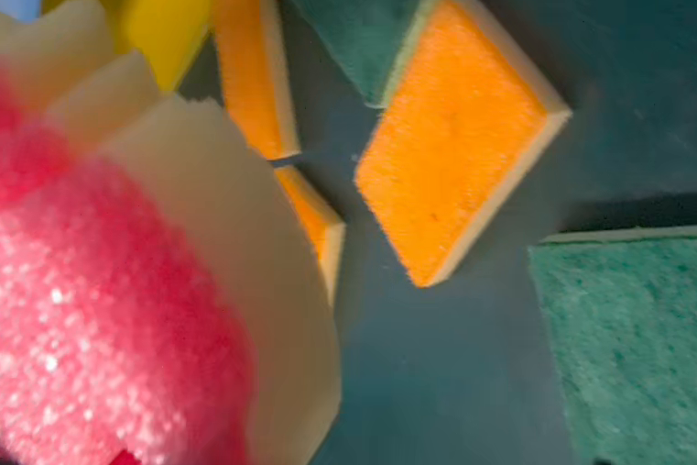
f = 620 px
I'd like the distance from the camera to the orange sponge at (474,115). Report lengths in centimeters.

25.1 centimeters

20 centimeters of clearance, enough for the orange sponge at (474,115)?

yes

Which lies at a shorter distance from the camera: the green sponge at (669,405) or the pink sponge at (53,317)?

the pink sponge

